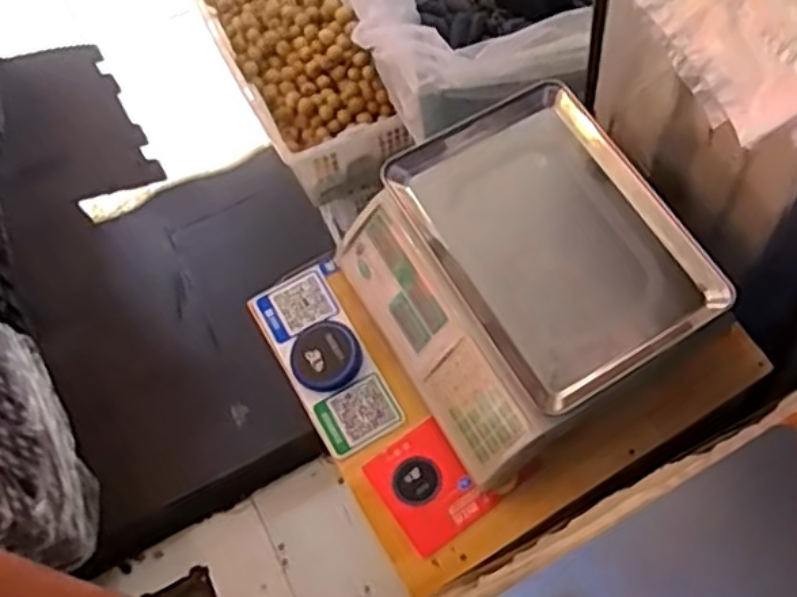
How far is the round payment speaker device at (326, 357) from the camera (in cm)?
91.8
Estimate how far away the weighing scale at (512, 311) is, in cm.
88.2
